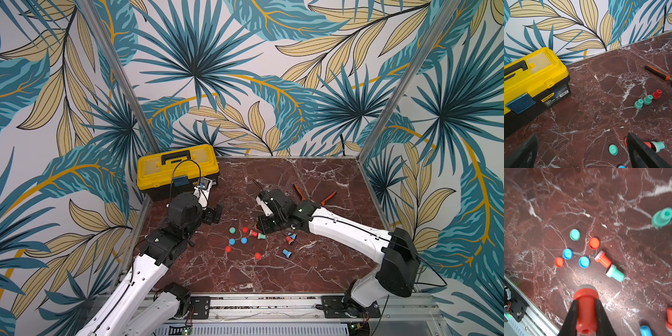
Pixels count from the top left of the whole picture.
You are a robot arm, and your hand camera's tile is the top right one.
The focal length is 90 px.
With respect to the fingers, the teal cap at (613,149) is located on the right.
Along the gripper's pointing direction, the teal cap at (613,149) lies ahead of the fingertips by 4.7 in.
